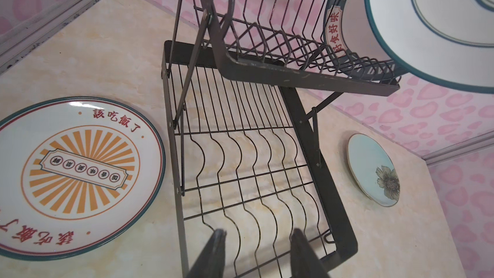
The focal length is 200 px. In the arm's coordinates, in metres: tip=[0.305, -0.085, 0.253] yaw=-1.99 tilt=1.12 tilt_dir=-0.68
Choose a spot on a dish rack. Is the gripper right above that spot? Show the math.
Dish rack: at (255, 186)
Spot straight below the gripper: (176, 256)
Gap right in the image ≈ 0.117 m
Gap up in the image ≈ 0.109 m
Image right, in the arm's axes = (cos(yaw), sin(yaw)) = (cos(-1.99), sin(-1.99)) = (-0.407, -0.913)
Image up, in the arm's axes = (-sin(yaw), cos(yaw)) = (0.913, -0.407)
Move = gap right · image right + gap up · image up = 0.117 · (-0.407, -0.913) + 0.109 · (0.913, -0.407) = (0.052, -0.151) m
Target = tip + move = (0.305, -0.085) + (0.052, -0.151) = (0.357, -0.236) m
Length of the move = √(0.052² + (-0.151)²) = 0.160 m
Lined up (within 0.02 m)? 0.160 ≥ 0.02, so no
